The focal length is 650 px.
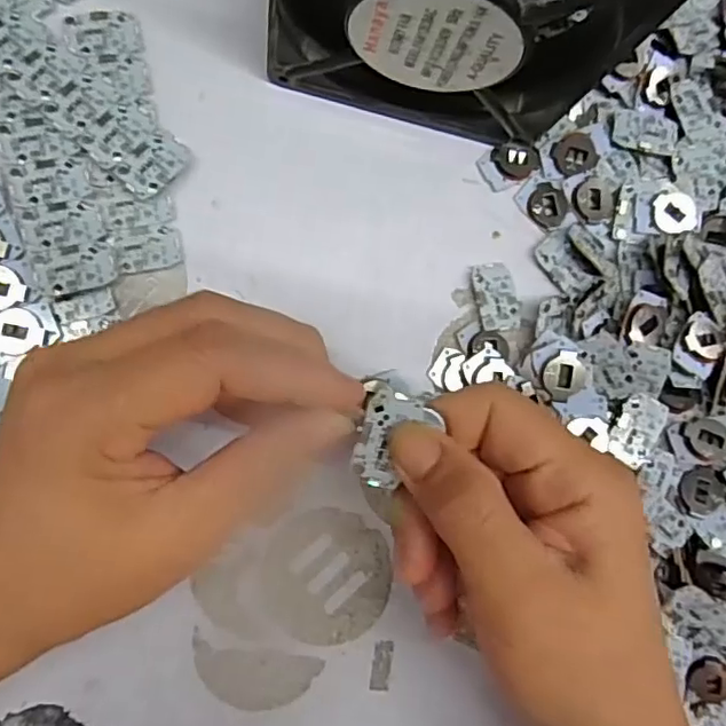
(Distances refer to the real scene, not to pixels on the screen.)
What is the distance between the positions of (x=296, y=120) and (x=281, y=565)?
18.9 cm

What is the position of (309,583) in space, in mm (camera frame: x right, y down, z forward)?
(-23, 91, 269)

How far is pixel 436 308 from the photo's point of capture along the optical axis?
0.289m

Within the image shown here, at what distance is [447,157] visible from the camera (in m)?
0.291

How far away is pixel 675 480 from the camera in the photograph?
0.284 metres

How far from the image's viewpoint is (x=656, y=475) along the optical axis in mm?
283

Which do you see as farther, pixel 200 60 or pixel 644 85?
pixel 644 85

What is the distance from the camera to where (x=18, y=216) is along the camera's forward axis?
9.52 inches

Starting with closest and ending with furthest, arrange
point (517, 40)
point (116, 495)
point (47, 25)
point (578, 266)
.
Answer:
point (116, 495), point (517, 40), point (47, 25), point (578, 266)

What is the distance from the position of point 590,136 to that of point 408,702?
0.257 meters

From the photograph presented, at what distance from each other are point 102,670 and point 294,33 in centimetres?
26.0

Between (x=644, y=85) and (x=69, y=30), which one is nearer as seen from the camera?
(x=69, y=30)

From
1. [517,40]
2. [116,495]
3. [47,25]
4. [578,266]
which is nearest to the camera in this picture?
[116,495]

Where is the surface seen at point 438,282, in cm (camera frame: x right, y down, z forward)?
(3.2, -3.6, 28.9)

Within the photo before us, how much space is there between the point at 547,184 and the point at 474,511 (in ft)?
0.567

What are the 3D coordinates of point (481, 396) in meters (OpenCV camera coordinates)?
(0.037, 0.010, 0.209)

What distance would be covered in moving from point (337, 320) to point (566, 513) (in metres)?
0.125

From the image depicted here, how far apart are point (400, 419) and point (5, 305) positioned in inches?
6.23

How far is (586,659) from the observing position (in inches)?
7.22

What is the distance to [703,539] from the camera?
0.932ft

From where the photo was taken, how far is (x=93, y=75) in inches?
9.95

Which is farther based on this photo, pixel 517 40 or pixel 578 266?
pixel 578 266

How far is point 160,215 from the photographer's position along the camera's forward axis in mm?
259
